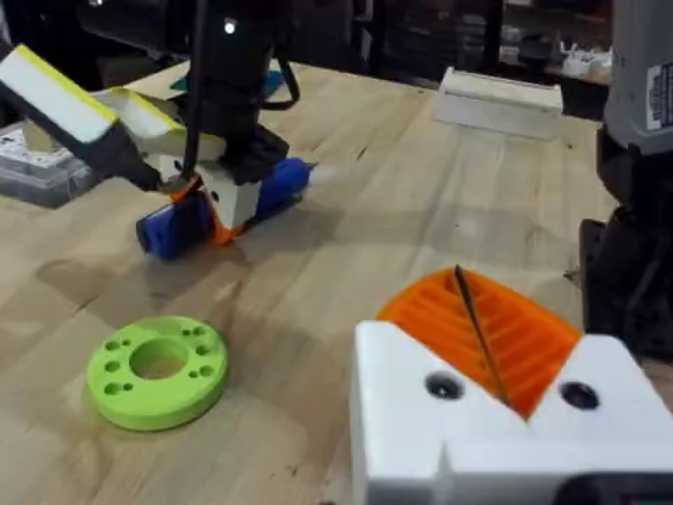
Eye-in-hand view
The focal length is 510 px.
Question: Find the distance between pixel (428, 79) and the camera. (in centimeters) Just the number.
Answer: 192.9

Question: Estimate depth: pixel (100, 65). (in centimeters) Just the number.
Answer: 223.9

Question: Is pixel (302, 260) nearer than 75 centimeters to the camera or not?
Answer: Yep.

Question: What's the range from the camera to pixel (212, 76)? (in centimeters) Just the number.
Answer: 36.3

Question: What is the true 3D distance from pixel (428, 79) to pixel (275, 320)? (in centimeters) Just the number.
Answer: 172.3

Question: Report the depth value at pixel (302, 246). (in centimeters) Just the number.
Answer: 49.6

